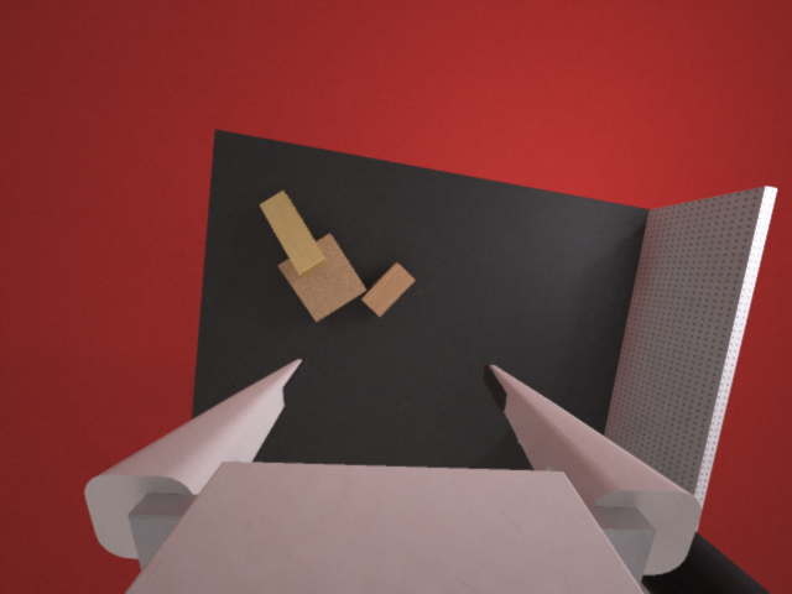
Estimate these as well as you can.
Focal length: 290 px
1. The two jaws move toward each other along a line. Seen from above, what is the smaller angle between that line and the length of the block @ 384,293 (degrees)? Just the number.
47
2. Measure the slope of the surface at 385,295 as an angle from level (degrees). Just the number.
0
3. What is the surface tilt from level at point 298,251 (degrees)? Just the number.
23
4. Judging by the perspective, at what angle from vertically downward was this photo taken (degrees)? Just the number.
9
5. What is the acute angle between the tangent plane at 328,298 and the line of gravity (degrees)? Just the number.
90
